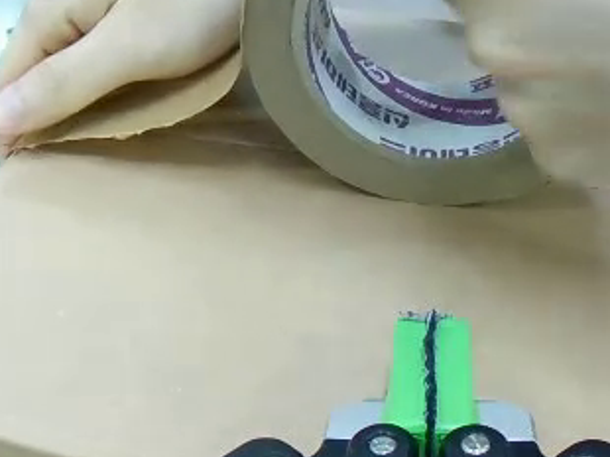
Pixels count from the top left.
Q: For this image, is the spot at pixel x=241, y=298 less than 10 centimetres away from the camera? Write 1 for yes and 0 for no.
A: 0
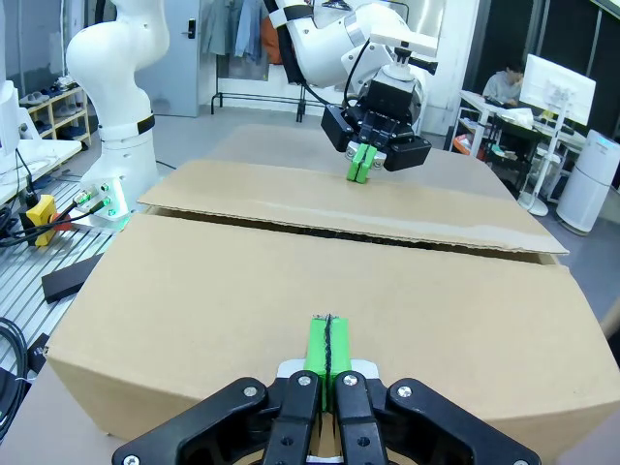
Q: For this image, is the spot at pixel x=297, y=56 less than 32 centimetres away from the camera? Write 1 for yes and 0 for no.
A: 0
